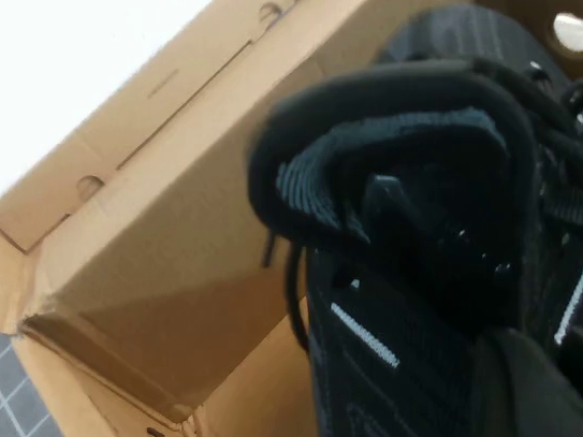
Depth to the point at <56, 48>, please. Give it in m.
0.457 metres
Looking at this photo, what's the depth of the point at <243, 357> in m?
0.362 metres
Is it the point at <104, 426> or the point at <222, 358> that's closer to the camera?
the point at <104, 426>
Which of the point at <34, 360> and the point at <336, 8> is at the front, depth-wise?
the point at <34, 360>
need distance the point at <243, 357> to the point at <336, 8>
Give it in m.
0.194 metres
What's the length of the vector from the point at <104, 426> to the point at <222, 358> in m?
0.109 metres
How far is the point at <19, 81> from where the picture was taken in m?
0.450 metres
